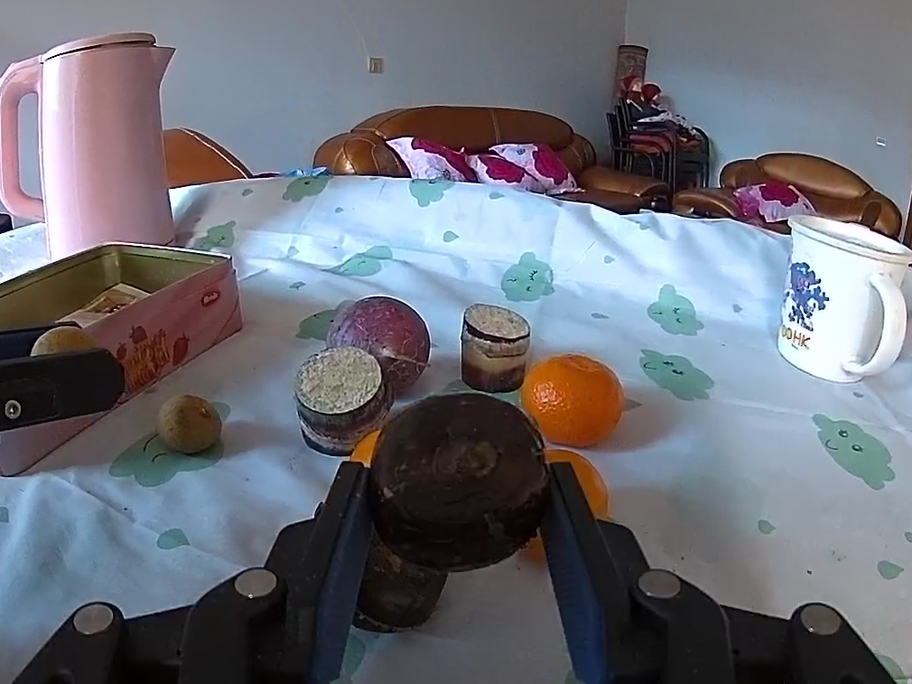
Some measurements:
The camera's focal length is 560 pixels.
(1) Teleop here, how wide is the dark brown round fruit at (457, 468) so I can set the jaws?
Solution: 3.5 cm.
(2) What is the true 3D distance from the white mug at (843, 309) to the tall pink kettle at (101, 134)?
Solution: 60.3 cm.
(3) I want to know how far the dark brown round fruit at (457, 468) is from the purple round fruit at (382, 325).
Solution: 16.2 cm.
(4) Find which of the white mug and the tall pink kettle lies farther from the camera.
Solution: The tall pink kettle.
